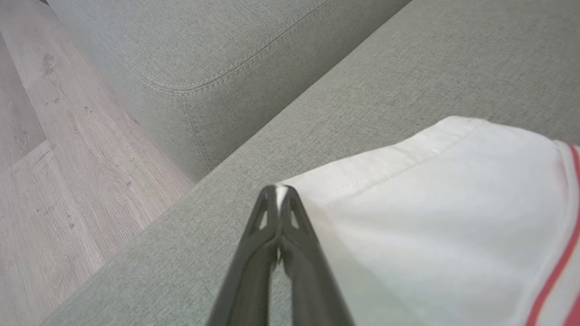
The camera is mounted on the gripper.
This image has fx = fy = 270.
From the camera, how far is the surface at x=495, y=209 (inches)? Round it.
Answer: 5
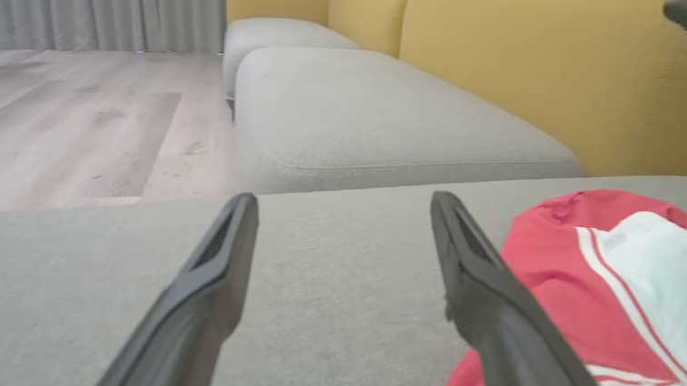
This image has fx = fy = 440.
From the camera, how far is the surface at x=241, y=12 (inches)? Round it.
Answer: 102
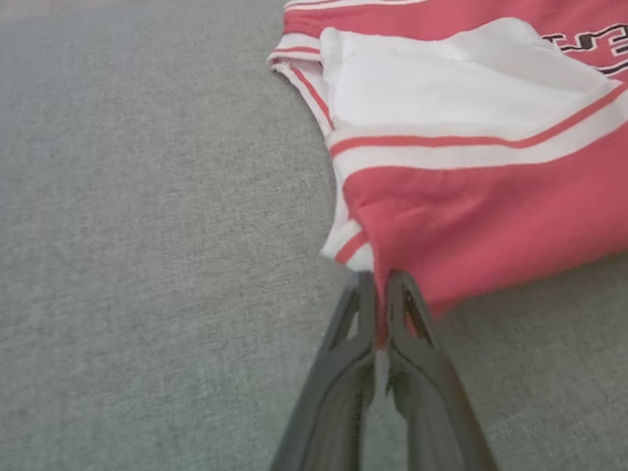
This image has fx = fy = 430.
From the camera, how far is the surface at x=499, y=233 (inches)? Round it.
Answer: 5
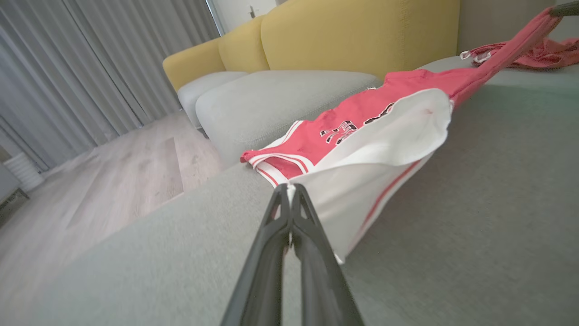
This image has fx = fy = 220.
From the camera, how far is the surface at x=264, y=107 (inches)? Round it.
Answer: 28
